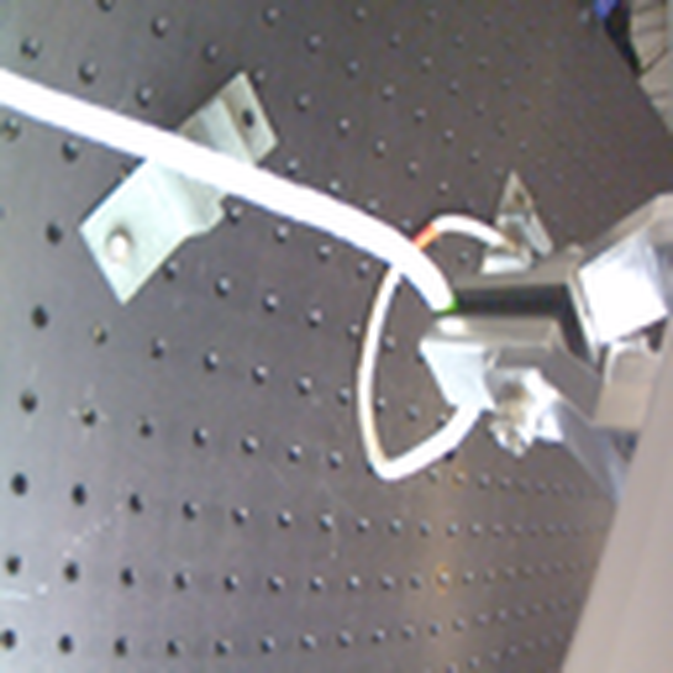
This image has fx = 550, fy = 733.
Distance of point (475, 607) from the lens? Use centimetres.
34.5 cm
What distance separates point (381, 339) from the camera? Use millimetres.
286 mm
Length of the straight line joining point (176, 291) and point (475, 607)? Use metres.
0.252 m
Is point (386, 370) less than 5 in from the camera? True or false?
false
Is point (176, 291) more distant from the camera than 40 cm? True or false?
false
